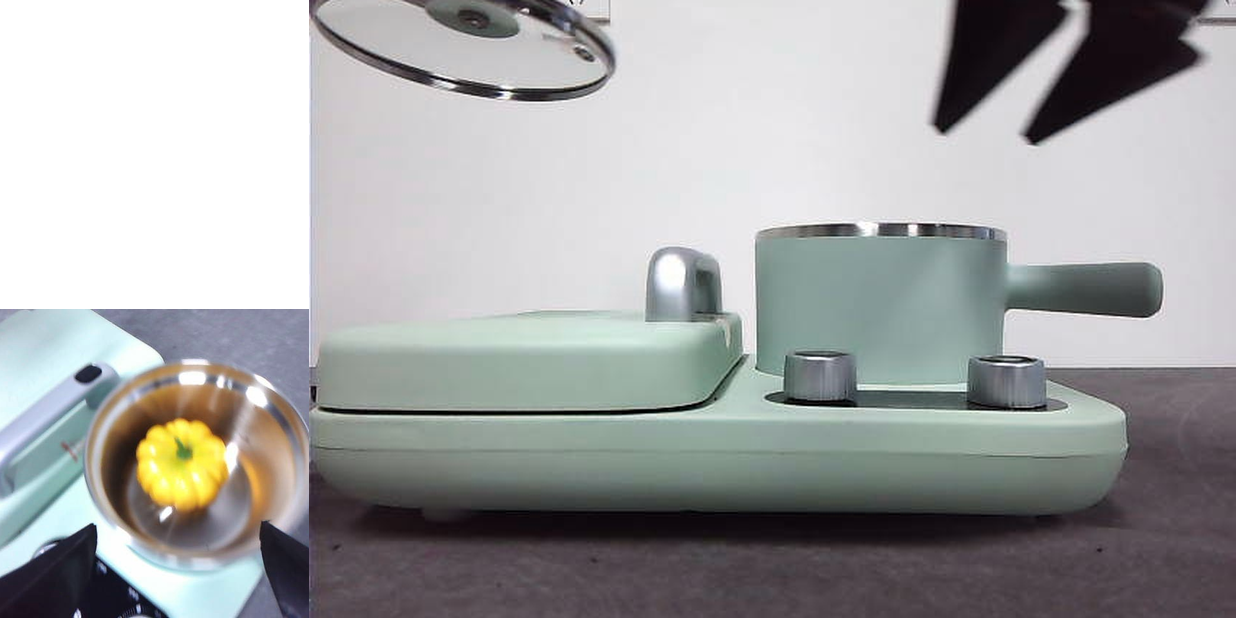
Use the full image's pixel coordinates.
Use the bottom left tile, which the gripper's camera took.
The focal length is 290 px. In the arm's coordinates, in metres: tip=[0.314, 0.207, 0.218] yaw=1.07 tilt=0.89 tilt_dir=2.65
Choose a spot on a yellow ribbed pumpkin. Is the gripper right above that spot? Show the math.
Yellow ribbed pumpkin: at (182, 463)
Spot straight below the gripper: (179, 558)
Offset right in the image ≈ 0.002 m
Offset up in the image ≈ 0.077 m
Image right, in the arm's axes = (cos(yaw), sin(yaw)) = (cos(1.07), sin(1.07)) = (0.480, 0.877)
Image up, in the arm's axes = (-sin(yaw), cos(yaw)) = (-0.877, 0.480)
Move = offset right · image right + offset up · image up = 0.002 · (0.480, 0.877) + 0.077 · (-0.877, 0.480) = (-0.067, 0.039) m
Goal = tip + move = (0.314, 0.207) + (-0.067, 0.039) = (0.247, 0.246) m
Distance to move = √((-0.067)² + 0.039²) = 0.078 m
Lined up (within 0.02 m)? 0.078 ≥ 0.02, so no
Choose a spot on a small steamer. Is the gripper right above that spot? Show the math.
Small steamer: at (269, 470)
Spot straight below the gripper: (179, 558)
Offset right in the image ≈ 0.074 m
Offset up in the image ≈ 0.078 m
Image right, in the arm's axes = (cos(yaw), sin(yaw)) = (cos(1.07), sin(1.07)) = (0.480, 0.877)
Image up, in the arm's axes = (-sin(yaw), cos(yaw)) = (-0.877, 0.480)
Move = offset right · image right + offset up · image up = 0.074 · (0.480, 0.877) + 0.078 · (-0.877, 0.480) = (-0.033, 0.102) m
Goal = tip + move = (0.314, 0.207) + (-0.033, 0.102) = (0.281, 0.309) m
Distance to move = √((-0.033)² + 0.102²) = 0.107 m
Lined up (within 0.02 m)? 0.107 ≥ 0.02, so no
